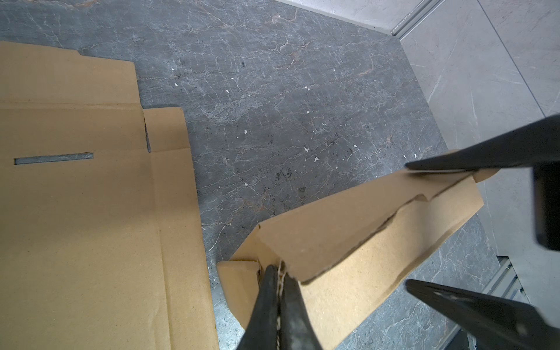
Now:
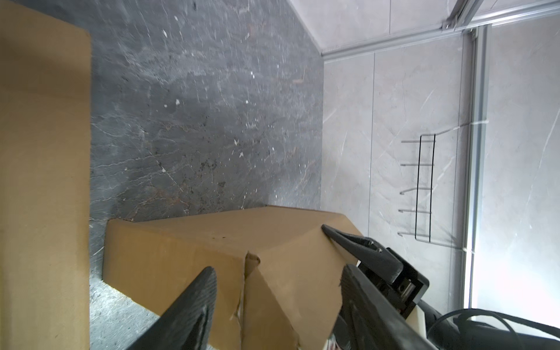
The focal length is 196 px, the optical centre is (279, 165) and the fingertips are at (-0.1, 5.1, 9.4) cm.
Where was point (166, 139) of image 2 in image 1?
[243, 160]
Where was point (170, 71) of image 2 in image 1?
[236, 113]
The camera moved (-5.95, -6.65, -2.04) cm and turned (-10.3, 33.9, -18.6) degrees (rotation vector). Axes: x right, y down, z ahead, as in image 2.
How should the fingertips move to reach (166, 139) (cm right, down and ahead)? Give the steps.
Same point in image 1: (243, 160)
Lens distortion: small
Without the rotation = (243, 160) rotated by (10.3, -33.9, 18.6) degrees = (99, 75)
Parallax in x = 99 − 166 = -67 px
Pixels from centre = 99 − 279 = -180 px
Depth = (focal length × move right − pixels from centre × move ahead) ÷ parallax = (196 × (-5.95) − (-180) × (-2.04)) ÷ (-67) = (-1166.2 − 367.2) ÷ (-67) = -1533.4 ÷ (-67) = 22.9 cm
Right of the camera ≈ -13.1 cm
Down from the camera ≈ -2.9 cm
From the fingertips = (right, down, depth) − fingertips = (-13.1, -2.9, 22.9) − (-0.1, 5.1, 9.4) = (-13.0, -8.0, 13.5) cm
Between the fingers? no
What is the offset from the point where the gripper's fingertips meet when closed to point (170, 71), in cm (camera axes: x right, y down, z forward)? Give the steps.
Same point in image 1: (236, 113)
Lens distortion: small
Without the rotation = (236, 113) rotated by (10.3, -33.9, 18.6) degrees = (105, 2)
Parallax in y = 2 − 71 = -69 px
Pixels from centre = 2 − 165 = -163 px
Depth = (focal length × move down − pixels from centre × move ahead) ÷ parallax = (196 × (-6.65) − (-163) × (-2.04)) ÷ (-69) = (-1303.4 − 332.52) ÷ (-69) = -1635.92 ÷ (-69) = 23.7 cm
Right of the camera ≈ -13.2 cm
Down from the camera ≈ -10.5 cm
From the fingertips = (right, down, depth) − fingertips = (-13.2, -10.5, 23.7) − (-0.1, 5.1, 9.4) = (-13.1, -15.6, 14.3) cm
Between the fingers? no
